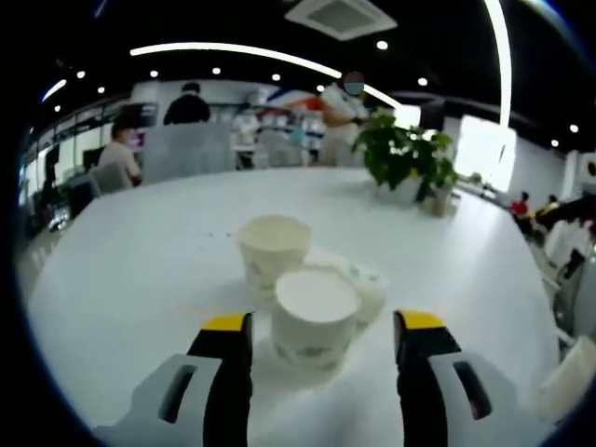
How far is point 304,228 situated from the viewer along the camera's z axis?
19.9 centimetres

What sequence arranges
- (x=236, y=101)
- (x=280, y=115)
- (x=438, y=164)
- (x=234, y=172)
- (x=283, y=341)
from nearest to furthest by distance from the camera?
(x=283, y=341)
(x=438, y=164)
(x=234, y=172)
(x=236, y=101)
(x=280, y=115)

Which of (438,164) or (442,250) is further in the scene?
(438,164)

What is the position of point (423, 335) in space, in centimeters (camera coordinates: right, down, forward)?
(4.5, 4.6, 6.9)

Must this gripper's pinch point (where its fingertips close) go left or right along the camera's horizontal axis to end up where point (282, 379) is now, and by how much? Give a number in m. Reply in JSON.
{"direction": "left", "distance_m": 0.028}

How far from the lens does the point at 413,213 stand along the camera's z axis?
573mm

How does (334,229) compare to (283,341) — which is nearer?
(283,341)

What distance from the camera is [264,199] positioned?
0.522 meters

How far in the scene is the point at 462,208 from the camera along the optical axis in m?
0.802

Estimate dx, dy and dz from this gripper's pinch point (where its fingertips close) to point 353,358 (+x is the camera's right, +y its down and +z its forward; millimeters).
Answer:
(34, 68, 29)

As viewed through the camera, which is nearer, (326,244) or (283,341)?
(283,341)

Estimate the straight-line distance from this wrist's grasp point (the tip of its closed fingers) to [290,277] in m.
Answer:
0.026

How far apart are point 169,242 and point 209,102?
4.774 metres

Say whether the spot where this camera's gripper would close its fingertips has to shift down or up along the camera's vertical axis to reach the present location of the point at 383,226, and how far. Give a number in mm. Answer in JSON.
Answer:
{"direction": "up", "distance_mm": 56}

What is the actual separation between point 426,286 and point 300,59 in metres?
3.996

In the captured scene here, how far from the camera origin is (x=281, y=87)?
4.187 meters

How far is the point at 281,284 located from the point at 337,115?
4.537ft

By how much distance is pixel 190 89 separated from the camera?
143.0 centimetres

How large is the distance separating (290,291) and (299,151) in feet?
9.497

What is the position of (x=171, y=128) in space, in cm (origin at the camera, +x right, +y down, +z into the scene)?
(-64.6, -43.8, 60.4)

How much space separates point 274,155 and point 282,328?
8.768ft

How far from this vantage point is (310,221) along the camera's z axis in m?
0.425

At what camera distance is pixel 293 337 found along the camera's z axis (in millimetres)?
104

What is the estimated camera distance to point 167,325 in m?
0.142

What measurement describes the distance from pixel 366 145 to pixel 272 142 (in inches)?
86.34

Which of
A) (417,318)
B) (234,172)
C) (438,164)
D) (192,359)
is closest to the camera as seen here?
(192,359)

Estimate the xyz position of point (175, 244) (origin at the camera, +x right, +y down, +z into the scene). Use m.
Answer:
(-0.246, 0.026, 0.274)
